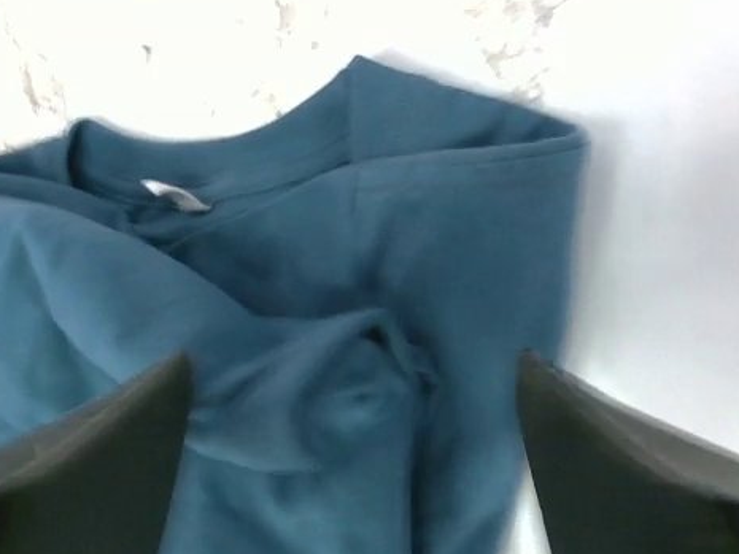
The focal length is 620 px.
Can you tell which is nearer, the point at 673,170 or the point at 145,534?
the point at 145,534

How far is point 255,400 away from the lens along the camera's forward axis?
0.503ft

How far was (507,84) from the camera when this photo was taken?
178 mm

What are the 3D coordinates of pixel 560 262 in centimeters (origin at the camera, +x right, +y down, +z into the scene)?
(4.9, -0.4, 16.0)

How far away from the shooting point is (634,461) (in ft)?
0.283

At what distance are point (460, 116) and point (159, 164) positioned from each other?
0.123 m

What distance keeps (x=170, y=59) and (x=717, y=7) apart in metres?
0.187

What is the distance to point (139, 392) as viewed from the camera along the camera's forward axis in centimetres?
11.7

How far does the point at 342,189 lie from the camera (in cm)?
18.1

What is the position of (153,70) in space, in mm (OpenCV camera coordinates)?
(-87, -83, 248)

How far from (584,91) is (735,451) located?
0.328 ft

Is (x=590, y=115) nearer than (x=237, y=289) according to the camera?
Yes

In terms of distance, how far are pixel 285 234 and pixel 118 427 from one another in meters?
0.102

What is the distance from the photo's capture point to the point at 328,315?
187mm

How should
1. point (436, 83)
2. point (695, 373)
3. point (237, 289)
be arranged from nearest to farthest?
point (695, 373) < point (436, 83) < point (237, 289)

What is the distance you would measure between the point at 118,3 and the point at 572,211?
20.8cm

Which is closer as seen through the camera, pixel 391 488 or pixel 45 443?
pixel 45 443

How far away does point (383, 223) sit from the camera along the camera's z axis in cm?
17.5

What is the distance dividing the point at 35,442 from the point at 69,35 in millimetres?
238

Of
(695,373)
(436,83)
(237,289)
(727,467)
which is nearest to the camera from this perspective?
(727,467)

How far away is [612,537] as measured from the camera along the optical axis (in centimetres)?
9.4

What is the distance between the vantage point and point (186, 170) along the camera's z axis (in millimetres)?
229

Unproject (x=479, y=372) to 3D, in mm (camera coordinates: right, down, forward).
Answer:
(29, 25, 166)
